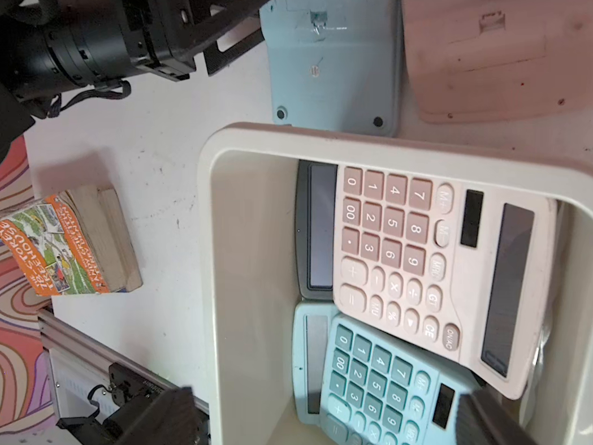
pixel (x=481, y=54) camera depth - 228 mm.
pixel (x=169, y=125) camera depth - 447 mm.
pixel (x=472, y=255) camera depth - 225 mm.
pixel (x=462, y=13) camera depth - 232 mm.
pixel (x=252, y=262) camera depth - 274 mm.
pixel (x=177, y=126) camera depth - 441 mm.
